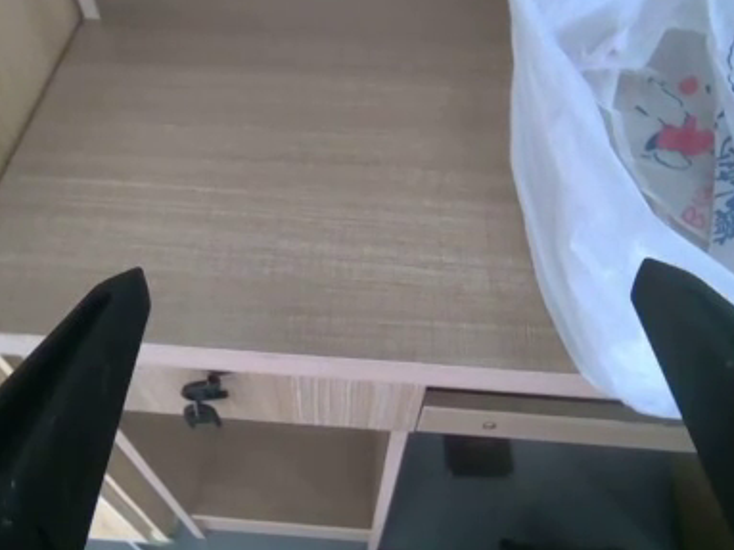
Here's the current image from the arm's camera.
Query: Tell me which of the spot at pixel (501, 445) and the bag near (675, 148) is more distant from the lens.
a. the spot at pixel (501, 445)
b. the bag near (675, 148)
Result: a.
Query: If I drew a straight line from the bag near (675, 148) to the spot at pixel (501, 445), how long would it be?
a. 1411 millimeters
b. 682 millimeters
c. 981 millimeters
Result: b.
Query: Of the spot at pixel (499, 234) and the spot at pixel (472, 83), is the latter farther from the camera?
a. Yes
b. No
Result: a.
